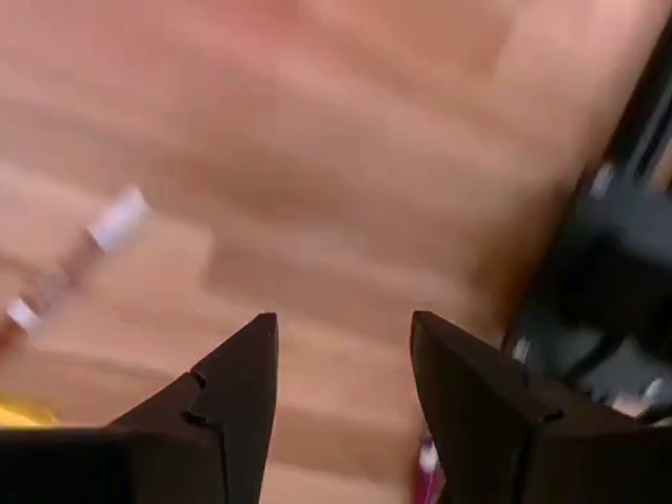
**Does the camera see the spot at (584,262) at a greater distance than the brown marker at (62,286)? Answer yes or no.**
yes

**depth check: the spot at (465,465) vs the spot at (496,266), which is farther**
That's the spot at (496,266).

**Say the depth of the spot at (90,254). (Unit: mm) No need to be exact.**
224 mm or so.

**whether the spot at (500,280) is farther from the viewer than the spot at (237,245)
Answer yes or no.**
yes

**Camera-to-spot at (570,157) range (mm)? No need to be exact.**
Estimated at 282 mm.

